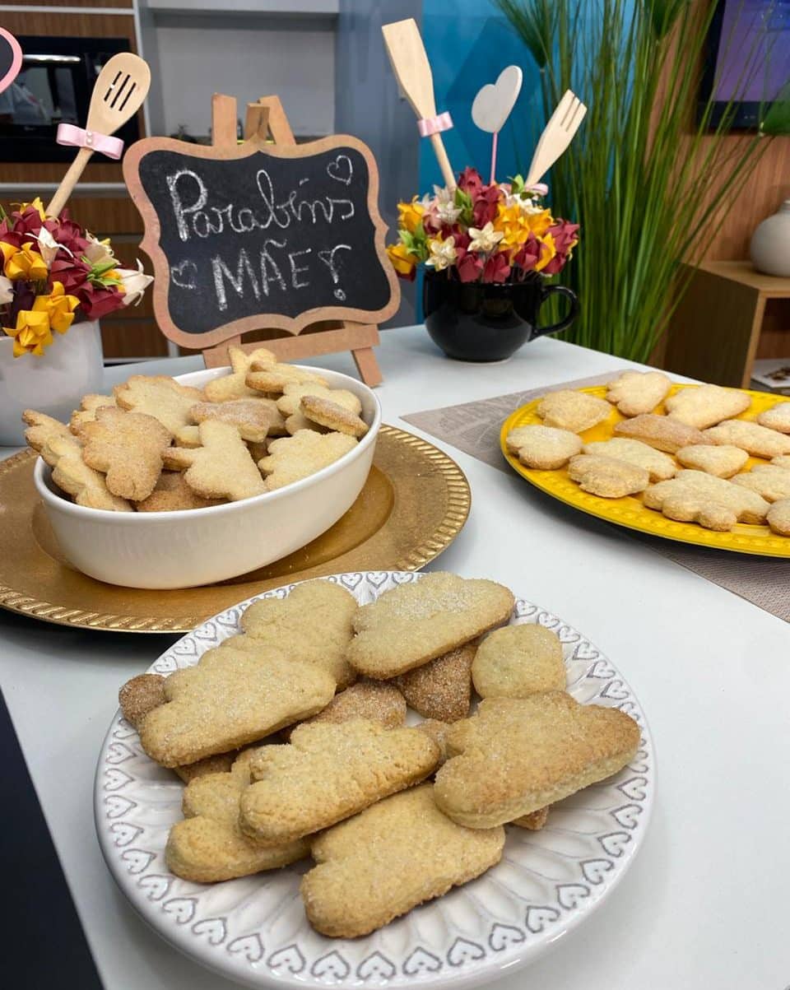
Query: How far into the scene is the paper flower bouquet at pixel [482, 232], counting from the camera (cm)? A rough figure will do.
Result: 104
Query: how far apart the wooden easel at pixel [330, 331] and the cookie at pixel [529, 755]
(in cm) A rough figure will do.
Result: 59
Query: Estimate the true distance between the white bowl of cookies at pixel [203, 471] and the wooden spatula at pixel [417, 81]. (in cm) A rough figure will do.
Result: 52
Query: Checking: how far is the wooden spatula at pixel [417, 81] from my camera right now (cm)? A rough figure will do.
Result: 105
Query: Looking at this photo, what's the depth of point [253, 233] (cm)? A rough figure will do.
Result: 102
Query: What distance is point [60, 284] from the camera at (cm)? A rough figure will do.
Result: 86
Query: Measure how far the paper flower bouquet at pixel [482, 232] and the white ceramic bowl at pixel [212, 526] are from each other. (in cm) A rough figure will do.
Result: 47
